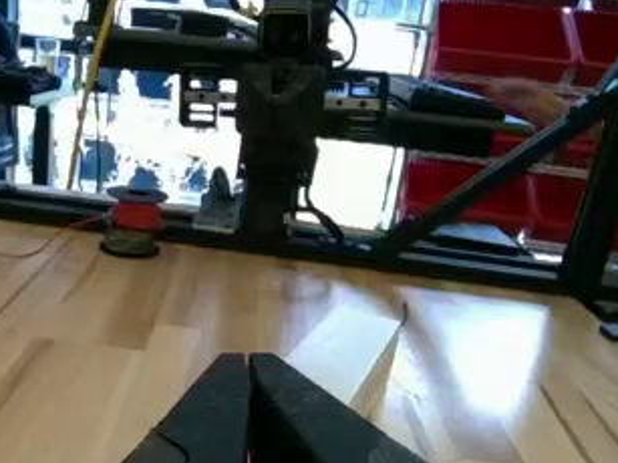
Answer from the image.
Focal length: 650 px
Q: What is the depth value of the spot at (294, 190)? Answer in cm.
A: The spot at (294, 190) sits about 74.8 cm away.
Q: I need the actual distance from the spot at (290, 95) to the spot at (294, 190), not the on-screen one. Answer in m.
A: Straight line: 0.190 m.
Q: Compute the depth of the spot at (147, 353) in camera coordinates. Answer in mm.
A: 499 mm from the camera.
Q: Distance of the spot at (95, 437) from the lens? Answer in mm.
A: 384 mm.
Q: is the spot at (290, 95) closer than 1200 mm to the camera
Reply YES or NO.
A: YES.
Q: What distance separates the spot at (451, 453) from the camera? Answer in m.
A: The camera is 0.449 m from the spot at (451, 453).
